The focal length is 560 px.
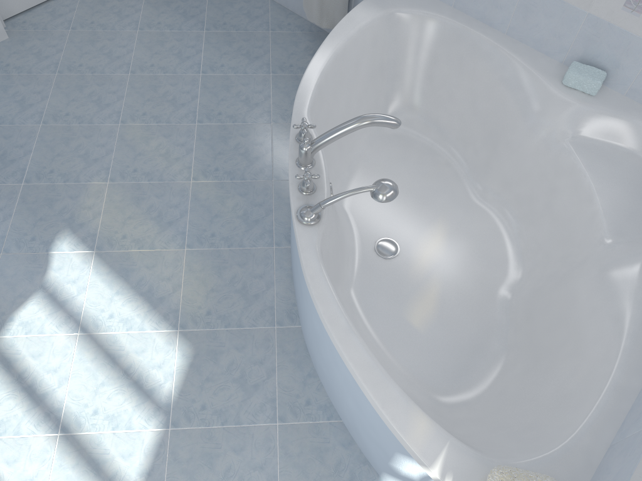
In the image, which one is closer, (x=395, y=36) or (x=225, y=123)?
(x=395, y=36)

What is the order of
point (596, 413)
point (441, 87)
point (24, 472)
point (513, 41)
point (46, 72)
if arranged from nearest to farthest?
point (596, 413) < point (24, 472) < point (513, 41) < point (441, 87) < point (46, 72)

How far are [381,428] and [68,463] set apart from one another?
0.95 m

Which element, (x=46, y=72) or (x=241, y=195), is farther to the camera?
(x=46, y=72)

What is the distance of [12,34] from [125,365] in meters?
1.91

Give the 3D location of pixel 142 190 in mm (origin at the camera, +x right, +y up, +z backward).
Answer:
(-721, 203, -2241)

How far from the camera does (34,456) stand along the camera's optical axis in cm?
166

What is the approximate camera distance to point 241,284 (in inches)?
79.6

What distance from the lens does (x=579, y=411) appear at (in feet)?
4.59

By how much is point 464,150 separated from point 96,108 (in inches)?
64.4

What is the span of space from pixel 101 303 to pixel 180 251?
13.0 inches

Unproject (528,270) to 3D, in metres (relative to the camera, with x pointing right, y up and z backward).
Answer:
(0.77, -0.11, -2.06)

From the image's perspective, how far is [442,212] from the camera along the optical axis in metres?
2.23

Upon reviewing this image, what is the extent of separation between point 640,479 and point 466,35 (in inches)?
69.1

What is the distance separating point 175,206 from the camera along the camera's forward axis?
220cm

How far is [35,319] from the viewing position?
1.90 m

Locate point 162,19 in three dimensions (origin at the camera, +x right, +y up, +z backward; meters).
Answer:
(-0.82, 1.14, -2.87)

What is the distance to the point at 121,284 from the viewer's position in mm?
1996

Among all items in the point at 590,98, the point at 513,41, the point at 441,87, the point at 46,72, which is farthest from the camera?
the point at 46,72

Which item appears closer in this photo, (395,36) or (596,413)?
(596,413)

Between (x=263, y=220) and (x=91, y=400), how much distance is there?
0.88 meters

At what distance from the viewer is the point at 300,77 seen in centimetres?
267

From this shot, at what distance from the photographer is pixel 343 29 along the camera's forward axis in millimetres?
2172
